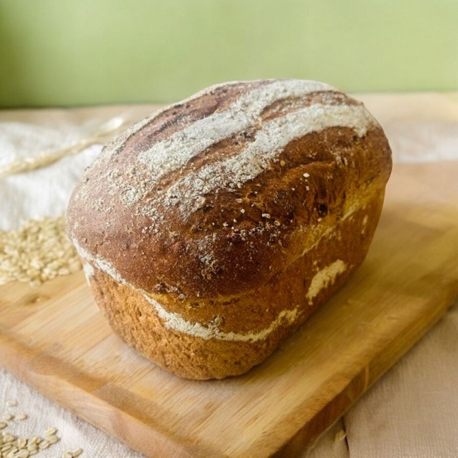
For a two-finger grasp, how wide is the loaf of bread at x=229, y=219 in cm? Return JSON.
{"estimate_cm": 13.8}
